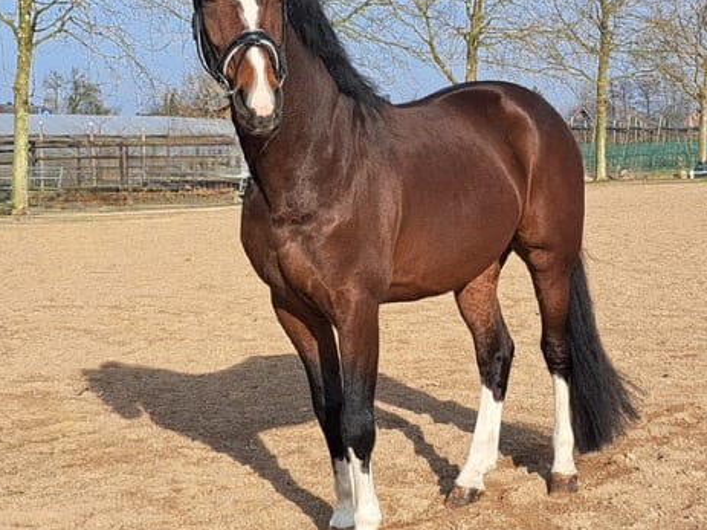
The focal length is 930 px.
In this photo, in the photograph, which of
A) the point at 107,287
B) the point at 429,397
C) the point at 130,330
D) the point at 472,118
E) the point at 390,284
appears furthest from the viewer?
the point at 107,287

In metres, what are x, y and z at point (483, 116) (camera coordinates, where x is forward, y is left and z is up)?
(4.27, -0.60, 0.68)

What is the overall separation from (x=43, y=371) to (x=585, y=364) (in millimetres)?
4127

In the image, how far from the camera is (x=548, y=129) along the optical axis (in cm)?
442

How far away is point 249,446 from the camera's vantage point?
4952 mm

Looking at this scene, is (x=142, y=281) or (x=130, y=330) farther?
(x=142, y=281)

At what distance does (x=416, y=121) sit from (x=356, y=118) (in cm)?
50

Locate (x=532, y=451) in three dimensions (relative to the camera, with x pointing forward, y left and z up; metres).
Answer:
(4.71, -0.90, -0.94)

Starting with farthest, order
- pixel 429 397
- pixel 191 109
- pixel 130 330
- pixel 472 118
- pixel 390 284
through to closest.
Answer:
pixel 191 109 > pixel 130 330 > pixel 429 397 > pixel 472 118 > pixel 390 284

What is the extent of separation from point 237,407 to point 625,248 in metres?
8.58

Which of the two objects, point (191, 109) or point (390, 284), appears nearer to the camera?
point (390, 284)

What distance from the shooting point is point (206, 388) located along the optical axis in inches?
249

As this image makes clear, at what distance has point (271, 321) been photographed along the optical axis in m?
8.78

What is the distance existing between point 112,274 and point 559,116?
8.35 metres

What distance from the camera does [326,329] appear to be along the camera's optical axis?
3615 millimetres

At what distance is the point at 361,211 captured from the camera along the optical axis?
10.9 feet

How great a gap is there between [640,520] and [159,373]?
161 inches

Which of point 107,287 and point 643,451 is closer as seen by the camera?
point 643,451

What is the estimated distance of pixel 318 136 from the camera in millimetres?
3267

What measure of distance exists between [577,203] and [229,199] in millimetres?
21507

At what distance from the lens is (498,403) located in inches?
169

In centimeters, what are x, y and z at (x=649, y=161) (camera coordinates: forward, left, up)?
(3764, -1210, 424)

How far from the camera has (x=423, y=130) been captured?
385 cm
